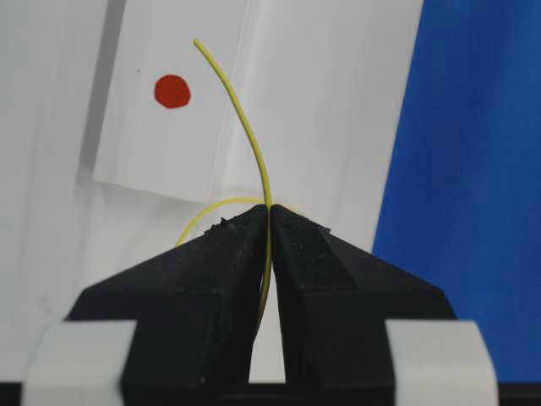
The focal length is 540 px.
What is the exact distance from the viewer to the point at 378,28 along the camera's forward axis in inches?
10.91

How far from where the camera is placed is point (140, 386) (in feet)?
0.202

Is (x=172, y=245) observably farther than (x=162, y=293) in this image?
Yes

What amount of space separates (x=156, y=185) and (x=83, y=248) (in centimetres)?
5.2

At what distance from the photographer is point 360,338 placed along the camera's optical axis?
0.069 meters

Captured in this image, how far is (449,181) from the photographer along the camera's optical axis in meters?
0.289

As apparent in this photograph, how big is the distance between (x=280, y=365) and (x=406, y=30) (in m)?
0.187

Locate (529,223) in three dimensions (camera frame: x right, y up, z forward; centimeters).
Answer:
(14.2, -1.3, 28.4)

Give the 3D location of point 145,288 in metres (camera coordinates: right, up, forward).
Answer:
(-0.017, -0.013, 0.079)

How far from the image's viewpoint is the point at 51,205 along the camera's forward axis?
0.870 ft

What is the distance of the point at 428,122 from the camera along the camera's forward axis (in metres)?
0.286

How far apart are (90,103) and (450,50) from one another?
0.188 m

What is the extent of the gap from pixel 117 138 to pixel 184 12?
6.7cm

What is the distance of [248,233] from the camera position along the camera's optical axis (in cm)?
12.1

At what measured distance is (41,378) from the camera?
2.48 inches

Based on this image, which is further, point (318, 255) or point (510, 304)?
point (510, 304)

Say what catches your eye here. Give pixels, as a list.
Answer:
- yellow solder [248, 127]
